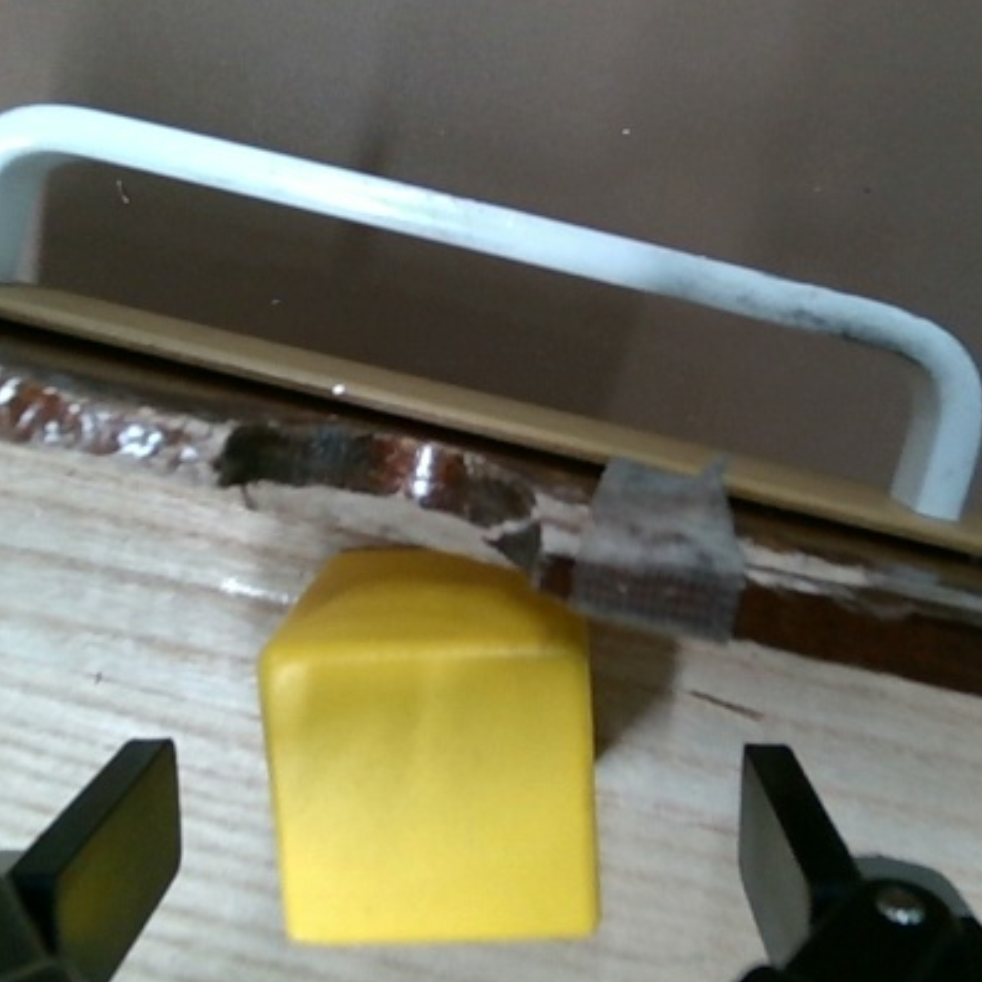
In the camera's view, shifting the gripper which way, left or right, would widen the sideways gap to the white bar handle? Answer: right
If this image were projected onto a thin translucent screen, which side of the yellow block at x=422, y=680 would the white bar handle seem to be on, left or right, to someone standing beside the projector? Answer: left
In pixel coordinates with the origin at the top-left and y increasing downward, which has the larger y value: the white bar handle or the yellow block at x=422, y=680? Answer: the yellow block
